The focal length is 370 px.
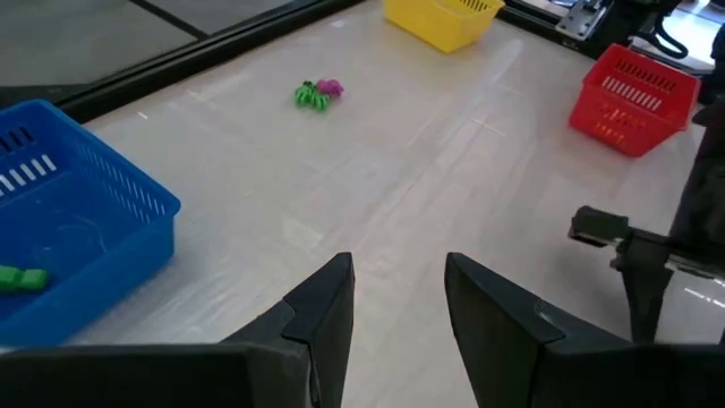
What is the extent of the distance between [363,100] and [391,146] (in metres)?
0.078

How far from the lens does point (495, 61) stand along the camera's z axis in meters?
0.542

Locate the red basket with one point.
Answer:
[634, 96]

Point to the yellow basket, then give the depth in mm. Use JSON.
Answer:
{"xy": [441, 20], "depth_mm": 493}

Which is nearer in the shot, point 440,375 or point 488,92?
point 440,375

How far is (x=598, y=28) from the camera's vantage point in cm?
57.9

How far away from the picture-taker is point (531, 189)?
15.32 inches

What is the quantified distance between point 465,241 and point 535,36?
1.550ft

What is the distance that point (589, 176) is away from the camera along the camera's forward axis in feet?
1.355

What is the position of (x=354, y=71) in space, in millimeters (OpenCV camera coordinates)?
(-15, -172, 466)

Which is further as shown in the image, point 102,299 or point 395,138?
point 395,138

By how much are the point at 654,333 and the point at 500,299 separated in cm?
27.4

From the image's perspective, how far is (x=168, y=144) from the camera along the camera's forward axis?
0.353 metres

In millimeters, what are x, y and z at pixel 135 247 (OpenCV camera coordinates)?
(-143, 25, 225)

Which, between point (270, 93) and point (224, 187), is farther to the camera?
point (270, 93)

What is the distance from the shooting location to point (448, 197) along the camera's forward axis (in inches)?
14.66

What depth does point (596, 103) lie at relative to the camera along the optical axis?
42.6cm

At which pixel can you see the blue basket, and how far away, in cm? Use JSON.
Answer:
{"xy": [68, 227], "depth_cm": 27.6}

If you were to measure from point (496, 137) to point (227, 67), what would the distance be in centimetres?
32.9

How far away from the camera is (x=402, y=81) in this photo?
0.472 meters
